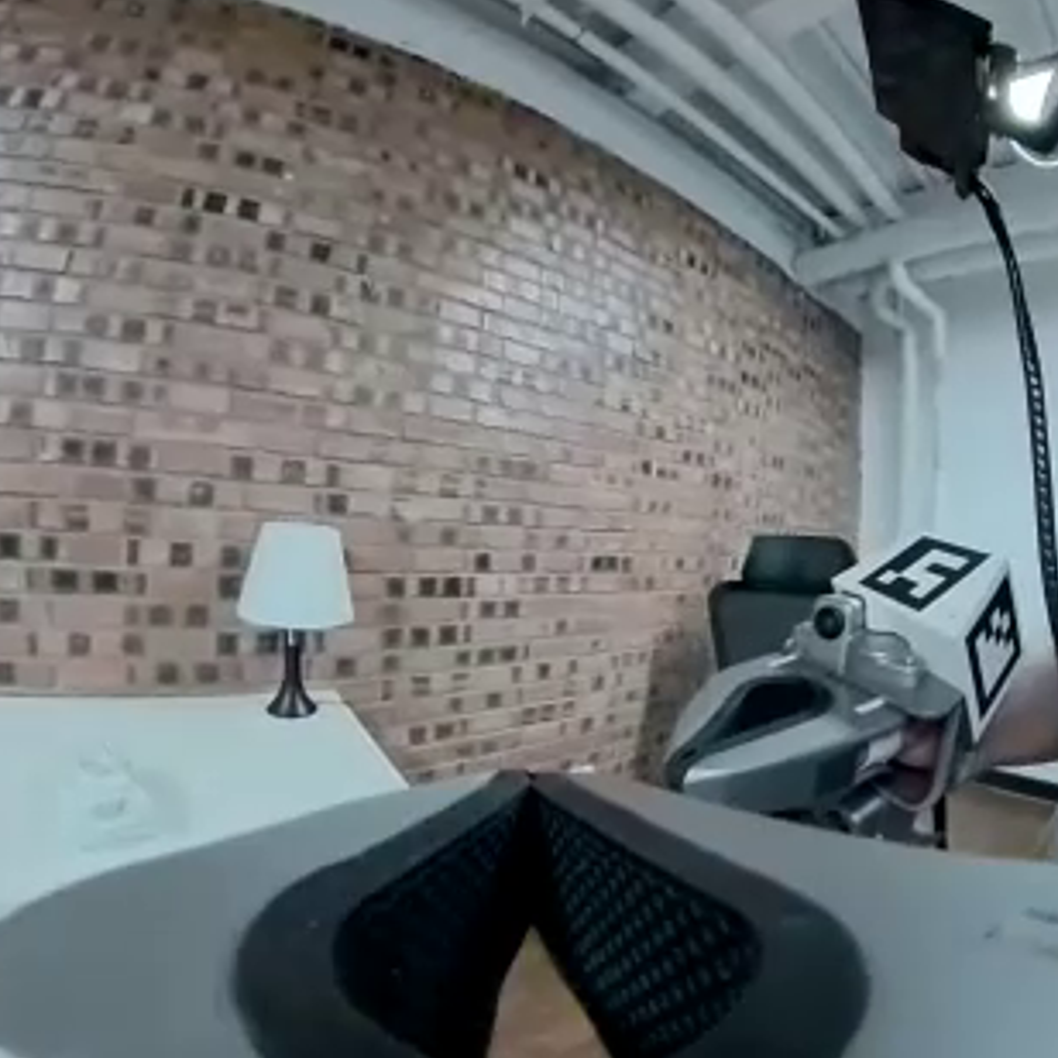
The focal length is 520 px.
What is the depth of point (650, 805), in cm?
9.6
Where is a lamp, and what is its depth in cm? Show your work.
Position in the image: (293, 592)
Edges: (242, 618), (352, 618)
Apparent span = 352 - 242 = 110 px
Real span ≈ 19.4 cm
Distance = focal length · real span / apparent span = 520 · 19.4 / 110 = 91.7 cm
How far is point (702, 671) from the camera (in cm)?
177.1
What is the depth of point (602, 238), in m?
1.432
